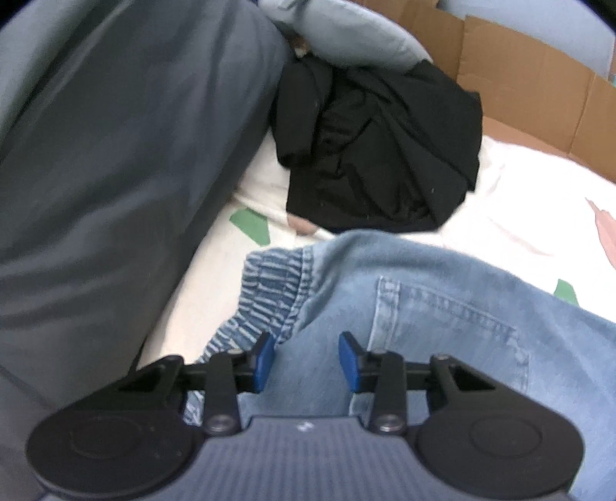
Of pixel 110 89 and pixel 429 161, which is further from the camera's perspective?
pixel 429 161

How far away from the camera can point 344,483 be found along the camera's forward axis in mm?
42

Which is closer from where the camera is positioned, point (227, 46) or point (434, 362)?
point (434, 362)

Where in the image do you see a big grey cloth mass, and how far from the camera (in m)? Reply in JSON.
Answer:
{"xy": [116, 174], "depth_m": 0.172}

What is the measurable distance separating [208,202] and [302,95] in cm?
14.9

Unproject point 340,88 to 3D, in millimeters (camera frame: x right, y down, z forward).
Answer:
(41, -209, 284)

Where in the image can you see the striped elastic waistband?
[270,285]

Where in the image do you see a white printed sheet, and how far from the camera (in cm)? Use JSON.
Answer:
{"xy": [512, 216], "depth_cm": 26.8}

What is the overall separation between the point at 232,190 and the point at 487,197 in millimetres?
289

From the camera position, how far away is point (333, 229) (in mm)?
267

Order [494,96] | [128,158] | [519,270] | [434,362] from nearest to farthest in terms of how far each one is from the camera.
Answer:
[434,362] → [128,158] → [519,270] → [494,96]

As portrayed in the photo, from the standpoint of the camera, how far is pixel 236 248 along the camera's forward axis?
0.897 feet

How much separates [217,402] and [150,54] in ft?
0.77

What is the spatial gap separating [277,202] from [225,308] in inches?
4.72

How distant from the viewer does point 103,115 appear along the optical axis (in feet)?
0.47

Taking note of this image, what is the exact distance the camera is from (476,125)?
0.27 m

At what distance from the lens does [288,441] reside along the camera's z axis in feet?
0.18

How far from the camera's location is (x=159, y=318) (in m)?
0.25

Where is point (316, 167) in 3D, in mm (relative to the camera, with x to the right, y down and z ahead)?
(11, -101, 275)

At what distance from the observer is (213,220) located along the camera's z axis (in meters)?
0.28

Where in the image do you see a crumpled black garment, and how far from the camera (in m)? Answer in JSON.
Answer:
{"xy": [377, 154], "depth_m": 0.271}
